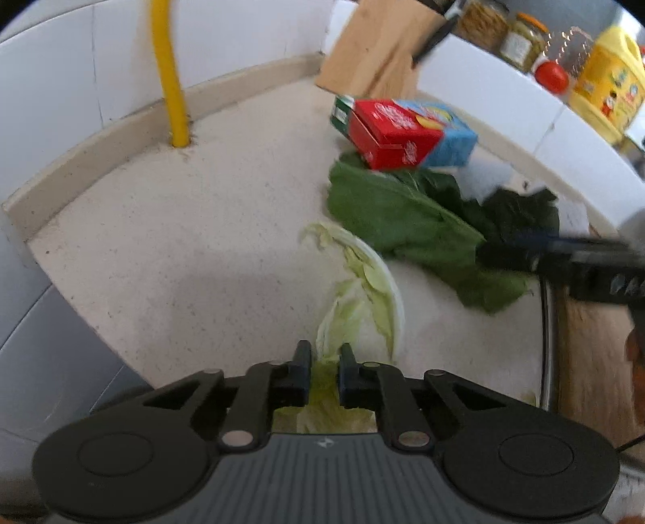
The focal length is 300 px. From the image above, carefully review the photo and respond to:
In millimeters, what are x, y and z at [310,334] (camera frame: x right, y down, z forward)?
(-9, 33, 181)

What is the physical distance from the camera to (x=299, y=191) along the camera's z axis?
25.6 cm

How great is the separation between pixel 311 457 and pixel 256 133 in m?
0.327

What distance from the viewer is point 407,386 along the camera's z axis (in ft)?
0.280

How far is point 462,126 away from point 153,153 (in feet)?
1.000

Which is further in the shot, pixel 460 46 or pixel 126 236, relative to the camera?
pixel 460 46

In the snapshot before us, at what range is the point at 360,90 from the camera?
0.396m

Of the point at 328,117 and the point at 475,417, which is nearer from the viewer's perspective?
the point at 475,417

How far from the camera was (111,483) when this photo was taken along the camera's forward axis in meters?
0.037

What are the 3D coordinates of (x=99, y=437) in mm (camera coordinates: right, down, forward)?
(-53, 37, 48)

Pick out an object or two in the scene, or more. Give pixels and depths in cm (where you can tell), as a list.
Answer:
- tomato (552,77)
- yellow oil bottle (609,93)
- beige counter (202,242): 20.1 cm
- pale cabbage leaf (363,290): 19.3 cm

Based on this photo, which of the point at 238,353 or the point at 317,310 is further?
the point at 317,310

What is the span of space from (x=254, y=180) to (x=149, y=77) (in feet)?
0.539

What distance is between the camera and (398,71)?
1.138ft

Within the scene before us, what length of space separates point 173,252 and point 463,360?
0.220m

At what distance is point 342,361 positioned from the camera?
0.119 metres

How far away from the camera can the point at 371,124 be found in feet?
0.723

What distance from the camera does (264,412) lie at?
2.80 inches
